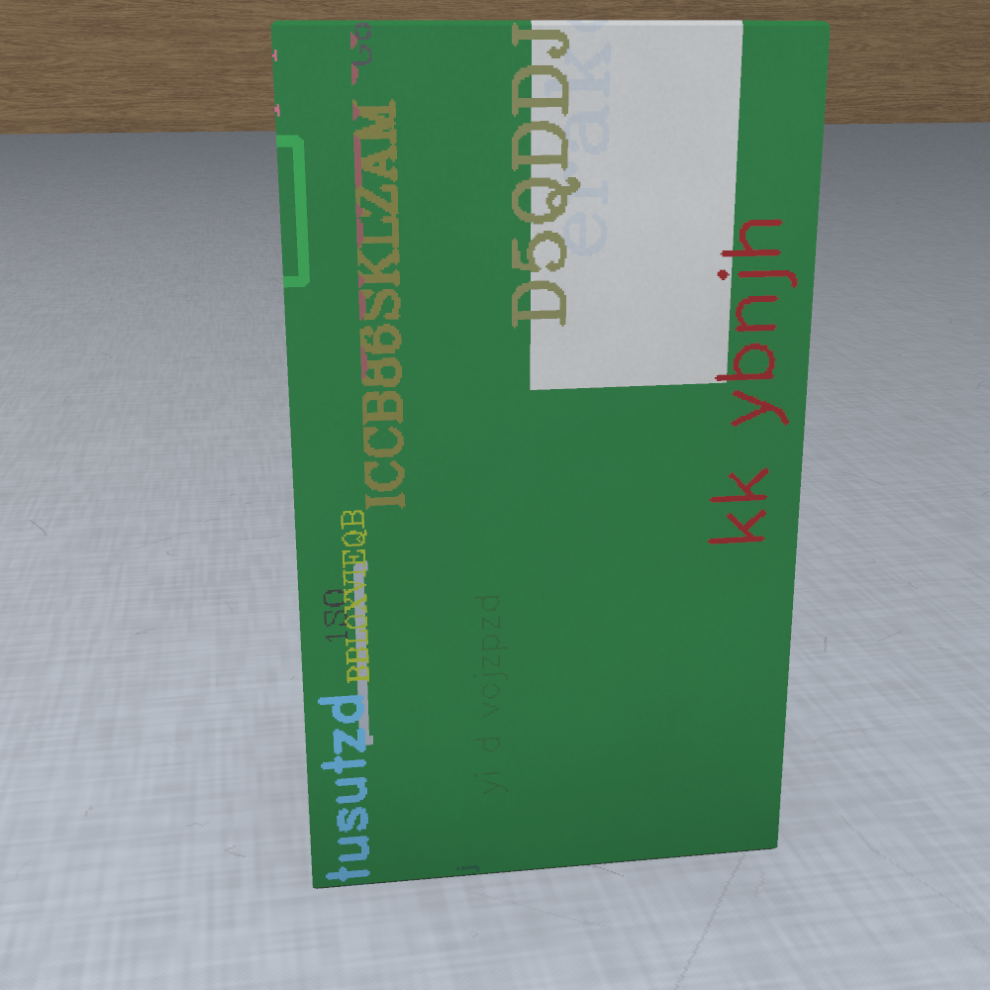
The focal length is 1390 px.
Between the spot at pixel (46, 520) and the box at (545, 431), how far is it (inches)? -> About 11.4 inches.
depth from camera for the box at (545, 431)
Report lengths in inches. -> About 9.6 inches.
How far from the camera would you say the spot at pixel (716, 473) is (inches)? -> About 9.9 inches.
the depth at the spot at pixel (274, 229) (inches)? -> About 52.2 inches.
